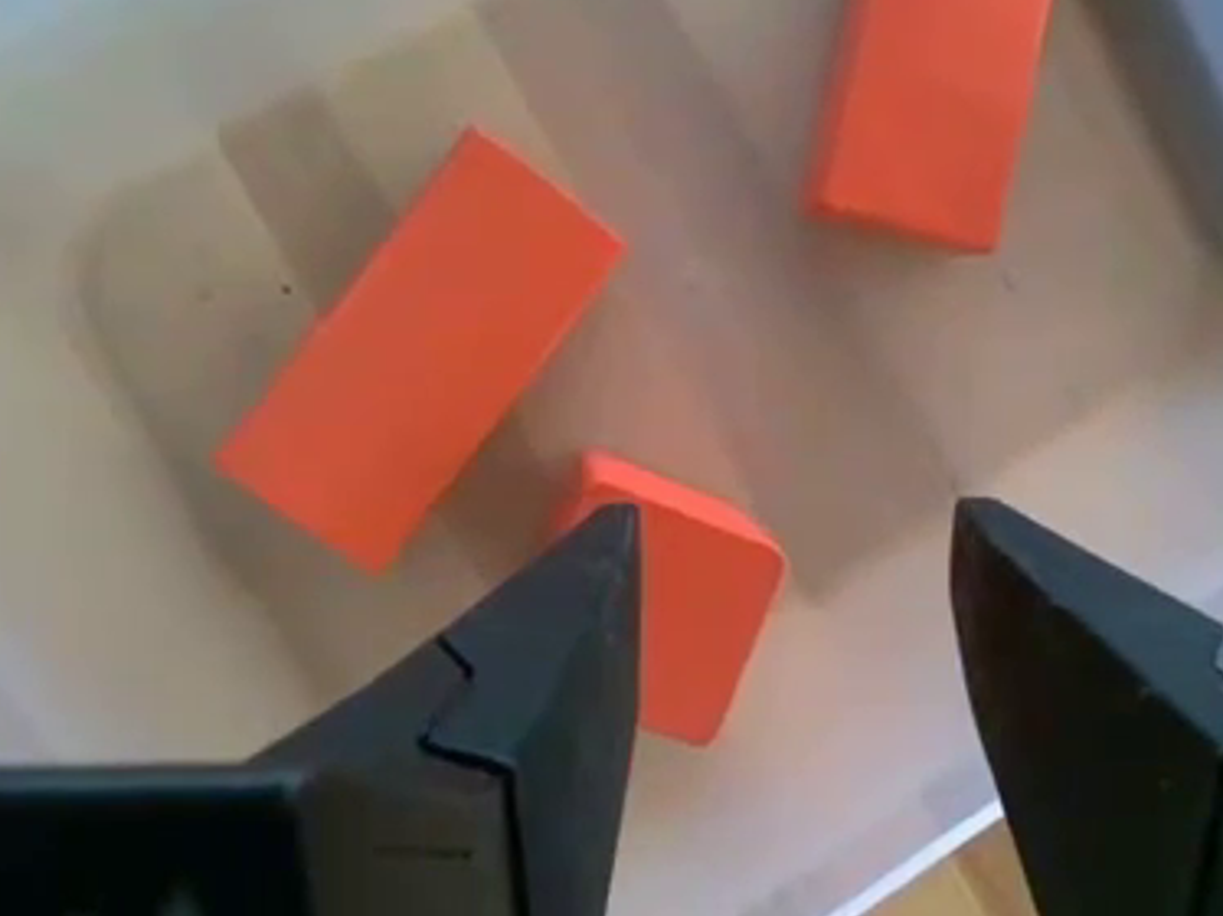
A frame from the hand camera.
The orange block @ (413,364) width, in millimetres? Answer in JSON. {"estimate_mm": 28}
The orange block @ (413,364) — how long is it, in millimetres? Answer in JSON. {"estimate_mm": 61}
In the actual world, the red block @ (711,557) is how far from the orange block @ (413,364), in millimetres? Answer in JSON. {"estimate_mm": 51}
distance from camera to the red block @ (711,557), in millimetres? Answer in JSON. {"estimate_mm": 156}
